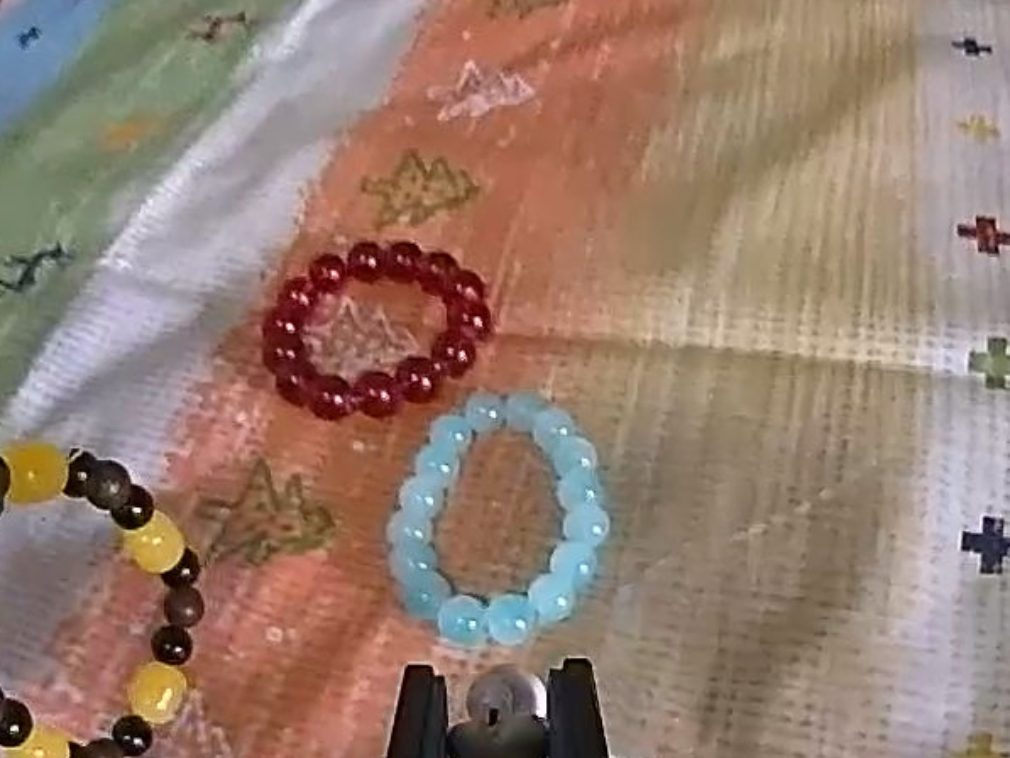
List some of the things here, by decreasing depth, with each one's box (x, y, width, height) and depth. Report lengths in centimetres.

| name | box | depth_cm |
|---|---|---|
| red bead bracelet | [264, 240, 230, 181] | 31.0 |
| light blue bead bracelet | [386, 391, 225, 255] | 24.6 |

